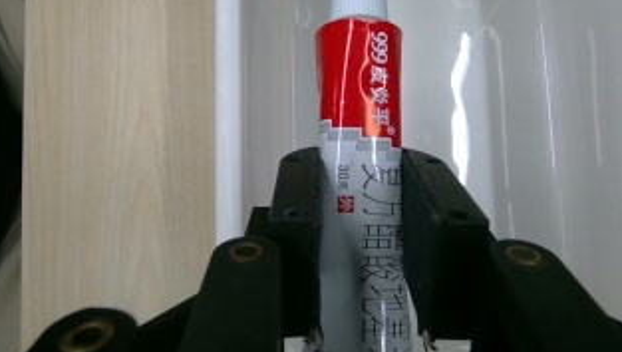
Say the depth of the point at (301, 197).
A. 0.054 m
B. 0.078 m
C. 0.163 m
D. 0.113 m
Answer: B
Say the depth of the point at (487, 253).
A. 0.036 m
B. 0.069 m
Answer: B
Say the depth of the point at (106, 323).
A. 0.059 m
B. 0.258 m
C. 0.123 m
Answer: A
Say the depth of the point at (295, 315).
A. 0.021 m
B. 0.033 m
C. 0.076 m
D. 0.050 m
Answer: C
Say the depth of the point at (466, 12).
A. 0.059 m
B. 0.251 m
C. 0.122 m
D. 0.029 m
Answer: B
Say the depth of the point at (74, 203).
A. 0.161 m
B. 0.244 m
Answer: B
